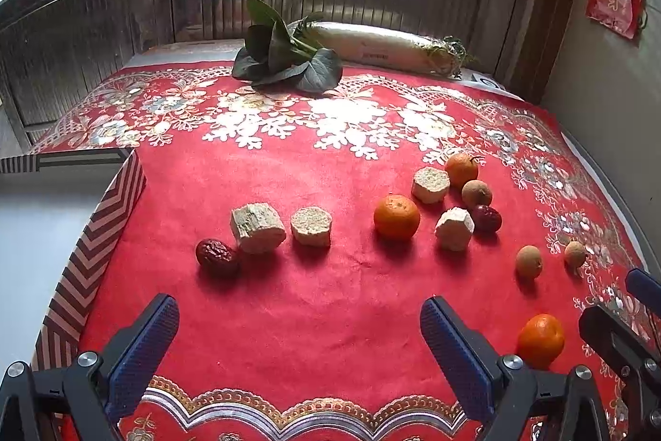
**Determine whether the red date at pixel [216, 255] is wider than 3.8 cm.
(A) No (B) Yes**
A

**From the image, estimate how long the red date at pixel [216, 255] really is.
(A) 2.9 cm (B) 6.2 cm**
A

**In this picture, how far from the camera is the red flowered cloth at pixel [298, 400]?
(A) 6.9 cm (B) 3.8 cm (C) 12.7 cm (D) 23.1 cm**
C

